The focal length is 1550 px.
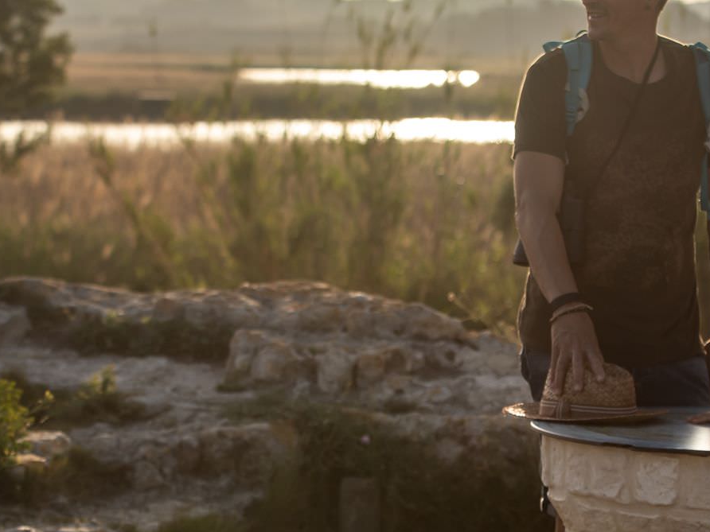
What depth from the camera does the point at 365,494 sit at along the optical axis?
662 cm

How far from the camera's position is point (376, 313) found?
794cm

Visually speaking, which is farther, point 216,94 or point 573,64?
point 216,94

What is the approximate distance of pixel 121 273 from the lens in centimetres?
1198

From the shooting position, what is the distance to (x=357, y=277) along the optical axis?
988 centimetres

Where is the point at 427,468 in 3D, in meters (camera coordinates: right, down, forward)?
(0.31, 0.88, 6.71)

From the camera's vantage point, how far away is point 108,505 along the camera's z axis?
6.34 meters

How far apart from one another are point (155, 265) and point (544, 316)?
772cm

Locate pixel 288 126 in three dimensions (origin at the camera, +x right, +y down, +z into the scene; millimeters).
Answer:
(-444, -929, 10451)

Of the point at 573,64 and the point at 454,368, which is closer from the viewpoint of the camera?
the point at 573,64

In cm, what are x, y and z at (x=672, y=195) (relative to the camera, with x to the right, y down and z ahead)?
(84, -19, 413)

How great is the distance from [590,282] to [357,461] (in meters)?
2.80

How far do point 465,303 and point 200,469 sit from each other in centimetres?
316

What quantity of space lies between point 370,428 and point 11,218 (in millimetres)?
7855

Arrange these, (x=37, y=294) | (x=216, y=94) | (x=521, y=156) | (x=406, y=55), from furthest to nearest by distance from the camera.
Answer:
(x=216, y=94) → (x=406, y=55) → (x=37, y=294) → (x=521, y=156)

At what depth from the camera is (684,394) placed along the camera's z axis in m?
4.22

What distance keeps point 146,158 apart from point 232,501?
422 inches

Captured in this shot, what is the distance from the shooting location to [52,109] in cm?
1798

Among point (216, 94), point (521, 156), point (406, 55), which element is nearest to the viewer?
point (521, 156)

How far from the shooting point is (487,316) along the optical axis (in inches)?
357

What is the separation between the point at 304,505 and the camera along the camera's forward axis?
21.9 feet

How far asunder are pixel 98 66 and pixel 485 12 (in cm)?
6553

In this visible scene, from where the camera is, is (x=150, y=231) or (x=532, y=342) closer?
(x=532, y=342)
